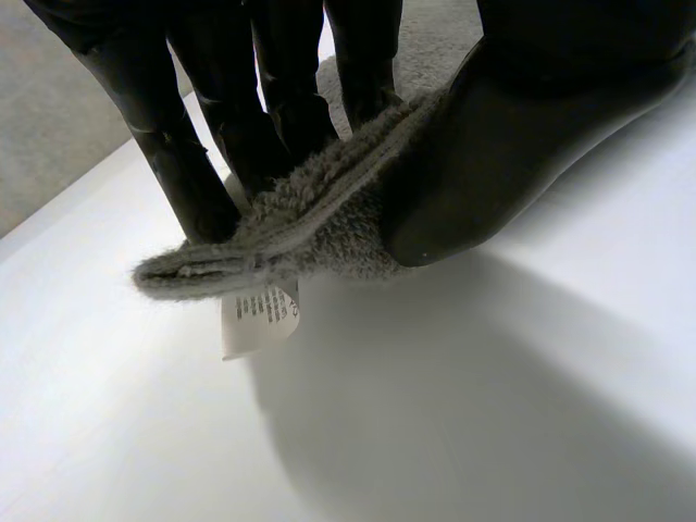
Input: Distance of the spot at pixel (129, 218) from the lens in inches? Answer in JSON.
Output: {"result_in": 16.8}
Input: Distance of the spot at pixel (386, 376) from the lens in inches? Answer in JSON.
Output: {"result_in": 7.3}
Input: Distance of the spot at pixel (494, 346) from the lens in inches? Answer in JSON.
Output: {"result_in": 6.8}
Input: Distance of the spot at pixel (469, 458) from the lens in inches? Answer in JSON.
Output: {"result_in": 5.9}
